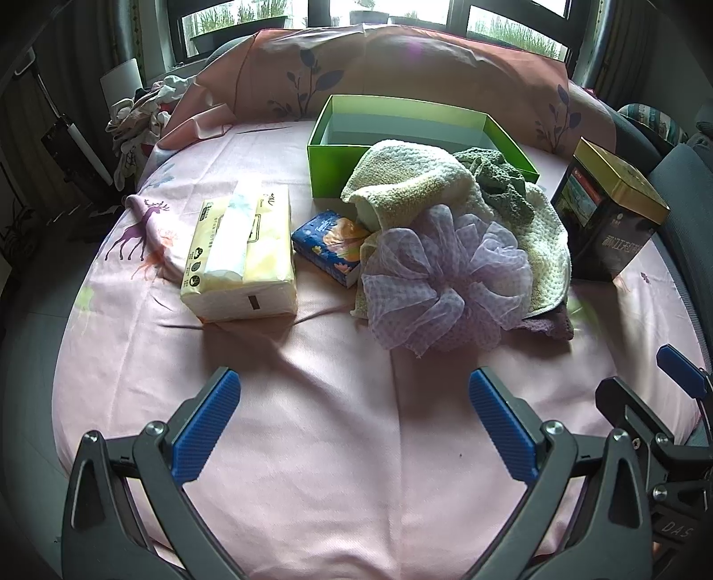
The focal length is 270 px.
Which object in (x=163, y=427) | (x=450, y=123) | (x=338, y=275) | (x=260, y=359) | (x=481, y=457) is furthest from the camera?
(x=450, y=123)

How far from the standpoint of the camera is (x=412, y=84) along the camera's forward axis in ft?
1.430

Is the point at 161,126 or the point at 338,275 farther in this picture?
the point at 161,126

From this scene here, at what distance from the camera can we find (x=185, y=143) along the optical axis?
392 mm

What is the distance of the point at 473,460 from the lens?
156 mm

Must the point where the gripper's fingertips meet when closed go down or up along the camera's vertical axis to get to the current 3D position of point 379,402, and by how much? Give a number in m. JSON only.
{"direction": "down", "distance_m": 0.043}

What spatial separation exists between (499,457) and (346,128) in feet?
1.598

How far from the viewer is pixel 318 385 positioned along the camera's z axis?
18.7 cm

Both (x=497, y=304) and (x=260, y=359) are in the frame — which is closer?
(x=497, y=304)

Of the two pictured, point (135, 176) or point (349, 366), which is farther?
point (135, 176)

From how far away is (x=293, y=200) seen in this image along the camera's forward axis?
305 millimetres

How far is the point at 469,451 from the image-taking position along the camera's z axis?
160 mm

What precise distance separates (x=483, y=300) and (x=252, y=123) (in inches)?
20.94

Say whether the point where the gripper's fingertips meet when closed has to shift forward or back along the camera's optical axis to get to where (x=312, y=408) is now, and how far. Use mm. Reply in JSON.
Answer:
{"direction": "forward", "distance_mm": 47}

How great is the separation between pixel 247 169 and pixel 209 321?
242 millimetres

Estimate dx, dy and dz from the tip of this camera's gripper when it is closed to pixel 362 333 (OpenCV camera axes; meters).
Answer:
(0.004, -0.002, 0.085)

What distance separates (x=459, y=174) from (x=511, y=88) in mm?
509

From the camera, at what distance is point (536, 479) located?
4.5cm

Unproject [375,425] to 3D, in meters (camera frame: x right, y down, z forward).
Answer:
(0.012, 0.092, 0.171)

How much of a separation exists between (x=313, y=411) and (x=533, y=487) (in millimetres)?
156

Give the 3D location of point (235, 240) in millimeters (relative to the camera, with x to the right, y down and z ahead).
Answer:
(-91, -38, 187)

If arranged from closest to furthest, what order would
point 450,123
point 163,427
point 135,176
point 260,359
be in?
point 163,427 < point 260,359 < point 450,123 < point 135,176

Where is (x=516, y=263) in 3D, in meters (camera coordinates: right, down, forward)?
(0.108, -0.019, 0.163)

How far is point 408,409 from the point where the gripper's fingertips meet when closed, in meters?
0.079

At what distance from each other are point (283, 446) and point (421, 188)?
7.82 inches

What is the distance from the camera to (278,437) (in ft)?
0.539

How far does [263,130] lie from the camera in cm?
41.8
